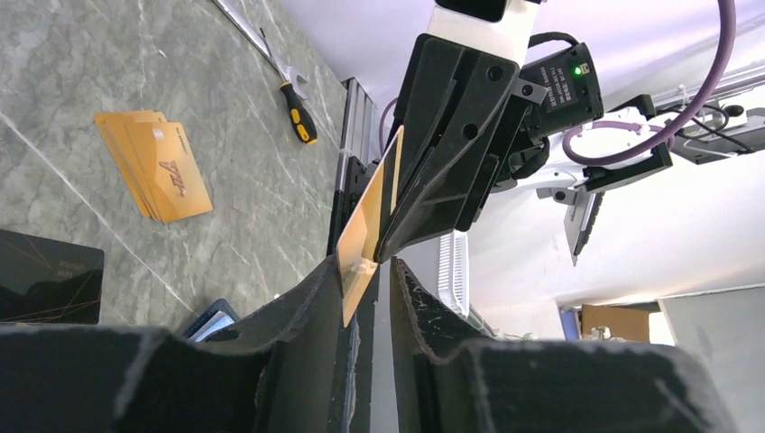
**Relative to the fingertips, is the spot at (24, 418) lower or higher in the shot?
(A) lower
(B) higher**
A

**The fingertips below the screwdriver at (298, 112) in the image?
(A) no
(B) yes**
B

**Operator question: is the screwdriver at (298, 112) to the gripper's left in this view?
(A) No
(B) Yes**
B

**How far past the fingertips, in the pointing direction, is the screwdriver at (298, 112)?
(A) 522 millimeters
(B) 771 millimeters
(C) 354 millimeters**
C

